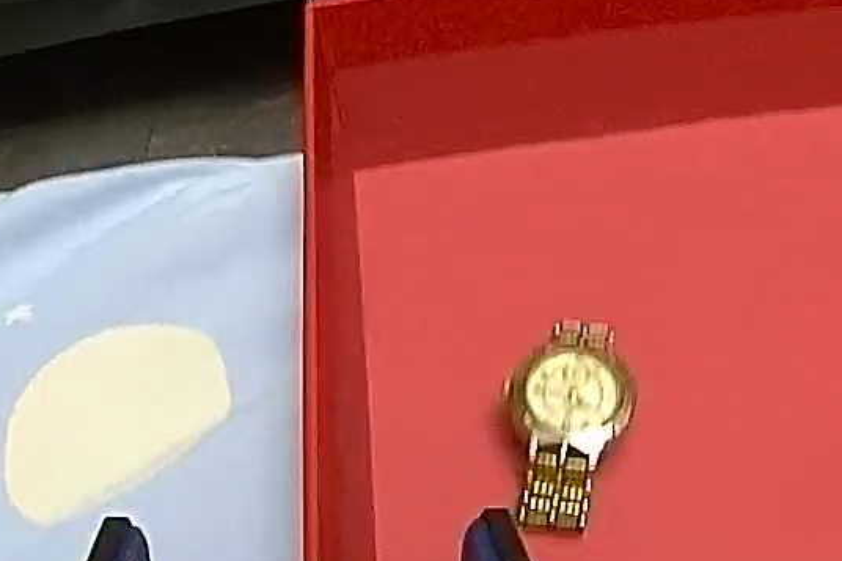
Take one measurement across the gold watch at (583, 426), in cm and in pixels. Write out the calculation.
True size ~ 2.0 cm
Edges: (512, 426), (626, 426)
Size in the image = 626 - 512 = 114 px
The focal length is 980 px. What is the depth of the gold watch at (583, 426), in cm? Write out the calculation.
Distance = focal length * true size / size in the image = 980 * 2.0 / 114 = 17.2 cm
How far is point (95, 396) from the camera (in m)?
0.21
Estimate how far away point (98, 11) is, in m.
0.79
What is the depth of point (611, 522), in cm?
16.2
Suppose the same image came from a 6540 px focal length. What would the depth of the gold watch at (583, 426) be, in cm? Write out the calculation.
Distance = focal length * true size / size in the image = 6540 * 2.0 / 114 = 114.7 cm
